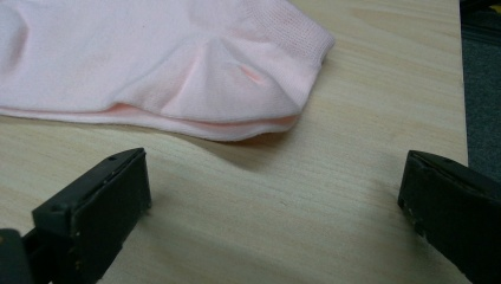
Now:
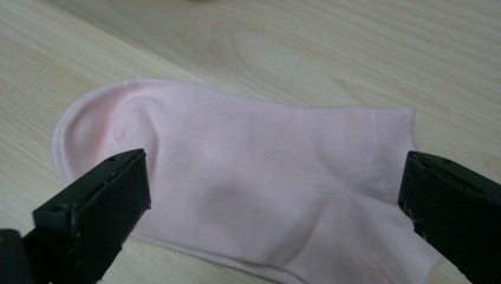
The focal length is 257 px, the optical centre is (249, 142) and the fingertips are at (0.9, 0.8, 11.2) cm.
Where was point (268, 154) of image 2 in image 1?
[144, 27]
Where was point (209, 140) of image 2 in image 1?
[85, 26]
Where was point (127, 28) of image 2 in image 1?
out of view
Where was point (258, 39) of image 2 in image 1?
out of view
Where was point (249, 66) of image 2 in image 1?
out of view
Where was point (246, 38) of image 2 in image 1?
out of view
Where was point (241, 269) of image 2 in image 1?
[114, 122]
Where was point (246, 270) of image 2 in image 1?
[118, 122]
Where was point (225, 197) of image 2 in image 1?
[99, 63]
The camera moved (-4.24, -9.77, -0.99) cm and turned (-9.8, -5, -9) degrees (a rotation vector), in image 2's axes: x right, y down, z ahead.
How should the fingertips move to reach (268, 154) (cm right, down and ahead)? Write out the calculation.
Match in image 1: (144, 27)
Lens distortion: small
Corrected for the turn = (144, 27) rotated by (9.8, 5, 9) degrees = (184, -41)
Shift in y = -41 - 154 = -195 px
Pixels from centre = -41 - 142 = -183 px
Depth = (focal length × move down - pixels from centre × move ahead) / shift = (257 × (-9.77) - (-183) × (-0.99)) / (-195) = (-2510.89 - 181.17) / (-195) = -2692.06 / (-195) = 13.8 cm
Right of the camera = (x - centre x) × depth / focal length = (268 - 249) × 13.8 / 257 = 1.0 cm
Down from the camera = (y - centre y) × depth / focal length = (154 - 142) × 13.8 / 257 = 0.6 cm
Offset = (right, down, depth) - fingertips = (1.0, 0.6, 13.8) - (0.9, 0.8, 11.2) = (0.1, -0.2, 2.6) cm
Is that point where the fingertips would close? no
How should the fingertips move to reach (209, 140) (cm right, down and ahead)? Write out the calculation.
Match in image 1: (85, 26)
Lens distortion: small
Corrected for the turn = (85, 26) rotated by (9.8, 5, 9) degrees = (124, -49)
Shift in y = -49 - 140 = -189 px
Pixels from centre = -49 - 142 = -191 px
Depth = (focal length × move down - pixels from centre × move ahead) / shift = (257 × (-9.77) - (-191) × (-0.99)) / (-189) = (-2510.89 - 189.09) / (-189) = -2699.98 / (-189) = 14.3 cm
Right of the camera = (x - centre x) × depth / focal length = (209 - 249) × 14.3 / 257 = -2.2 cm
Down from the camera = (y - centre y) × depth / focal length = (140 - 142) × 14.3 / 257 = -0.1 cm
Offset = (right, down, depth) - fingertips = (-2.2, -0.1, 14.3) - (0.9, 0.8, 11.2) = (-3.1, -0.9, 3.1) cm
Is that point where the fingertips would close? no
